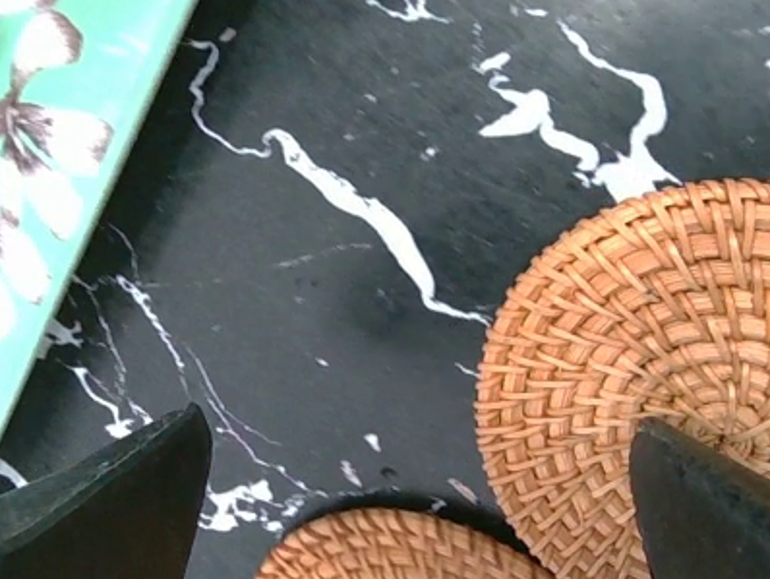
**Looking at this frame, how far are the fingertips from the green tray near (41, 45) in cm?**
about 11.8 cm

